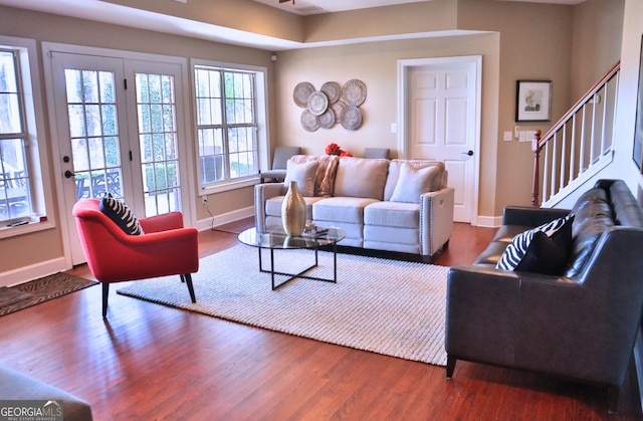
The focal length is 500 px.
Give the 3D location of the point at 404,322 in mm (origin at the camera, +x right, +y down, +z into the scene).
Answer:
(547, 736, 3309)

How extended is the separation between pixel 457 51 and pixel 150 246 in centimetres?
428

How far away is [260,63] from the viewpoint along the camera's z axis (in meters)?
6.95

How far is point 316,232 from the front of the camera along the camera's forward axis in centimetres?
412

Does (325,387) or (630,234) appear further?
(325,387)

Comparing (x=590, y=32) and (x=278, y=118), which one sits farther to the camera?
(x=278, y=118)

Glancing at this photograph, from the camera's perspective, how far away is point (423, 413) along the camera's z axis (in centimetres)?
230

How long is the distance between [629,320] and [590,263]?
0.29 meters

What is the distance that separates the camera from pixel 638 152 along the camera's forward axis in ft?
11.0

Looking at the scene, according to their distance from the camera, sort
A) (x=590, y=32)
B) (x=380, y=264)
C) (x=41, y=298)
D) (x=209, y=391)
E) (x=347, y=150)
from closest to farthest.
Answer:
(x=209, y=391) < (x=41, y=298) < (x=380, y=264) < (x=590, y=32) < (x=347, y=150)

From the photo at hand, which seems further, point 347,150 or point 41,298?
point 347,150

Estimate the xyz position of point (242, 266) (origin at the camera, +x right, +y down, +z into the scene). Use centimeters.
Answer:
(-72, 51, 457)

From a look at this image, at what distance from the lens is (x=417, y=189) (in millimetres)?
4746

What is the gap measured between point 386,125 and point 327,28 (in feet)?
4.69

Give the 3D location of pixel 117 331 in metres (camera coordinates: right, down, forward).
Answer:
(-1.34, 0.79, 3.28)

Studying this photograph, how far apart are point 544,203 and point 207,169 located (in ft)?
12.8

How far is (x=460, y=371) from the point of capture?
2689mm

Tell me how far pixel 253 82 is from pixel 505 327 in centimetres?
555

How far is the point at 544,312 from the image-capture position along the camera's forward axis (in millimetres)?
2320

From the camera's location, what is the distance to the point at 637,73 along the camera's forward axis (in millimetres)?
3617

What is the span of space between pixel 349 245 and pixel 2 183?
10.0 feet

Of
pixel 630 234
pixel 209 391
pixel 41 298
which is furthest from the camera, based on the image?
pixel 41 298

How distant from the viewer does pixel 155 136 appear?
215 inches
